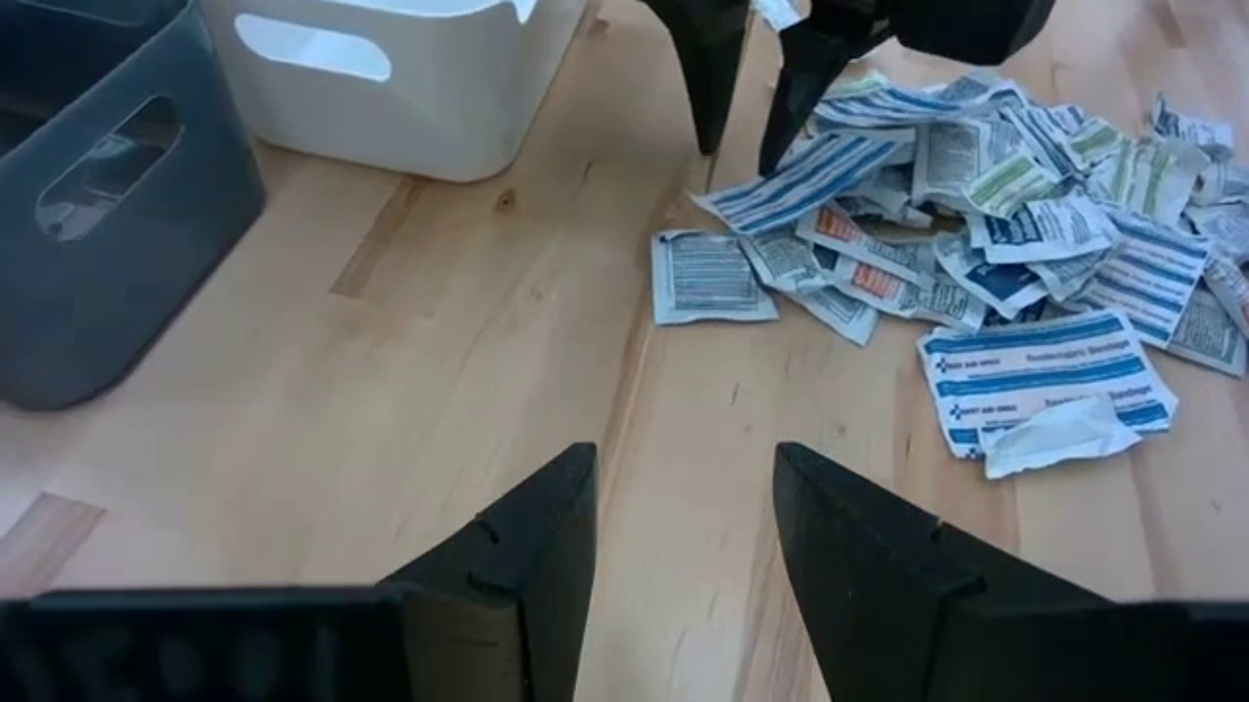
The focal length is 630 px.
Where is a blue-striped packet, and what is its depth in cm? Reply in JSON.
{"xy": [1017, 369], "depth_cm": 23.1}
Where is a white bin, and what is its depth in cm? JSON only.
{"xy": [393, 84], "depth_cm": 22.7}
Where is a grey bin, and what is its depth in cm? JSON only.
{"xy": [131, 192], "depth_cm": 18.5}
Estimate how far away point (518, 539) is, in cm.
7.0
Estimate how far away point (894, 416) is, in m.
0.225
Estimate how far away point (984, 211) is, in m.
0.257
